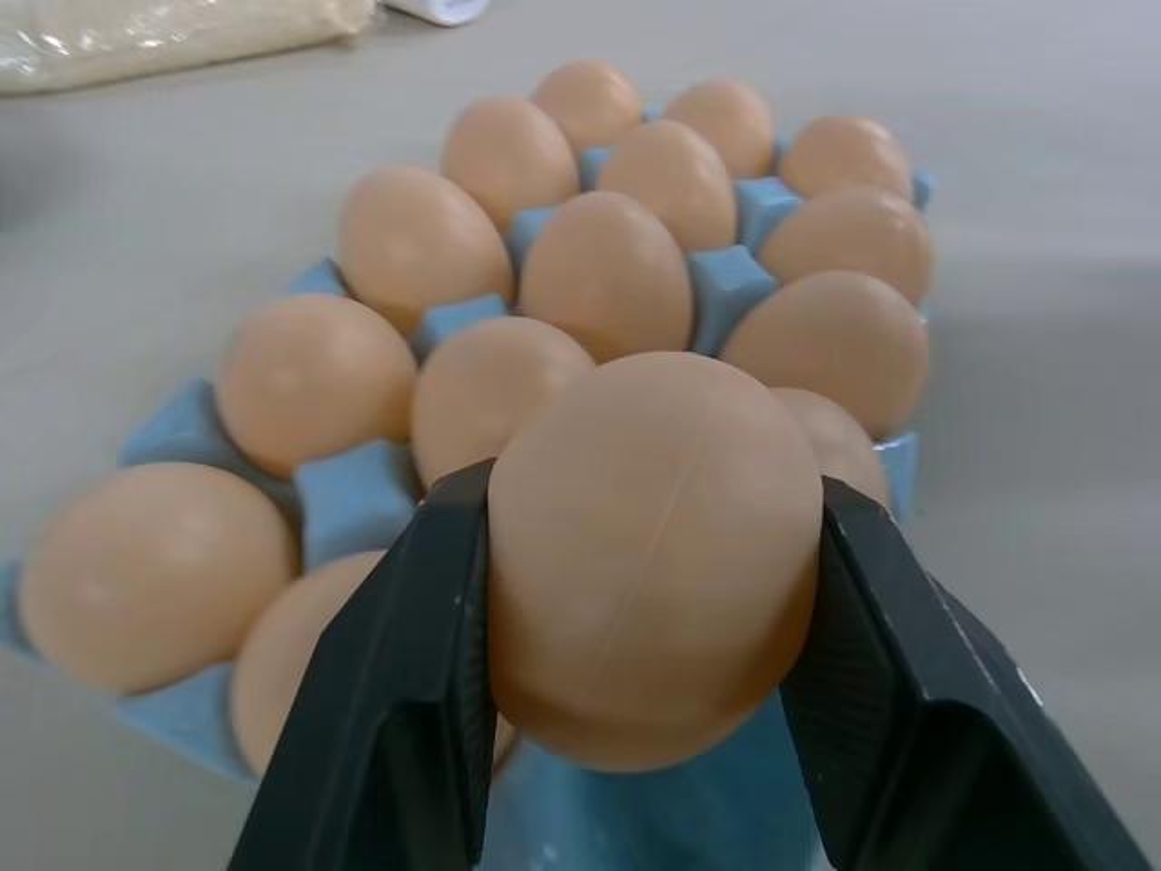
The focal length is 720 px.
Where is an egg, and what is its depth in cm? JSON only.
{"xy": [655, 503], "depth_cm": 7.3}
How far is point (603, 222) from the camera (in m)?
0.158
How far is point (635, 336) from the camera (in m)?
0.152
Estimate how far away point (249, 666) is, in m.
0.092
